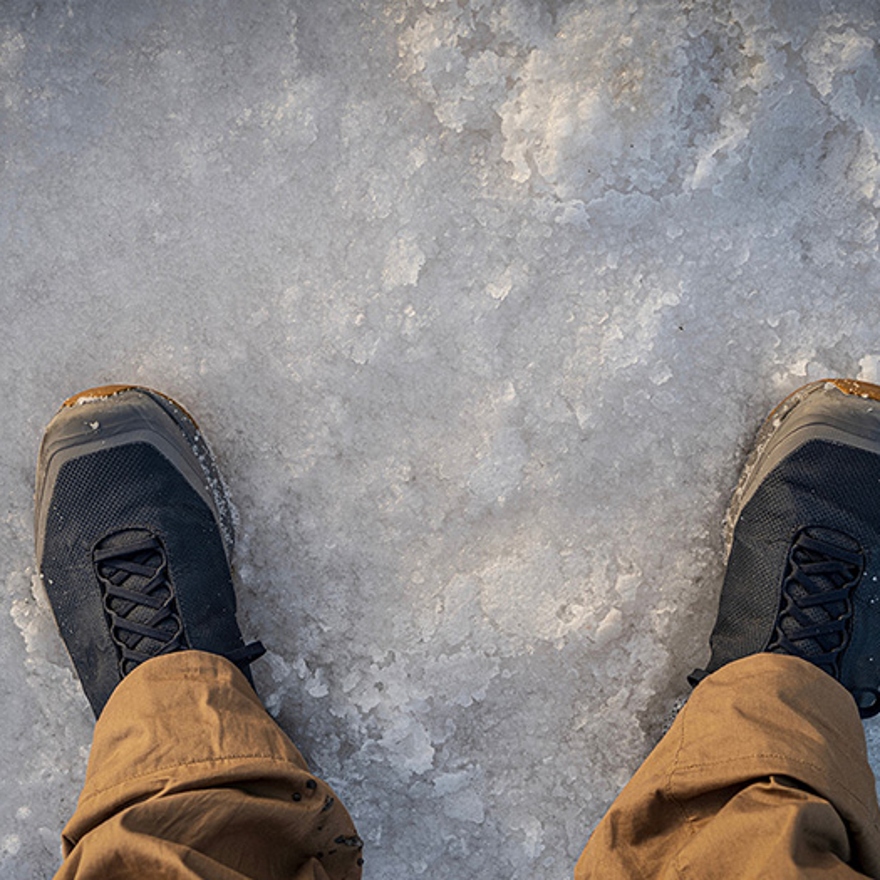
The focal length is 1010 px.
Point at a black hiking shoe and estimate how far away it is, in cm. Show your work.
Position in the image: (830, 535)
Opposite edges: (803, 659), (864, 384)
Size in pixels = sqrt((864 - 803)^2 + (659 - 384)^2) = 282 px
True size: about 15.5 cm
Depth = focal length * true size / size in pixels = 1010 * 15.5 / 282 = 55.5 cm
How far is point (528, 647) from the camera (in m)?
0.588
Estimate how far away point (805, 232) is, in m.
0.564
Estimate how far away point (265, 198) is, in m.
0.576
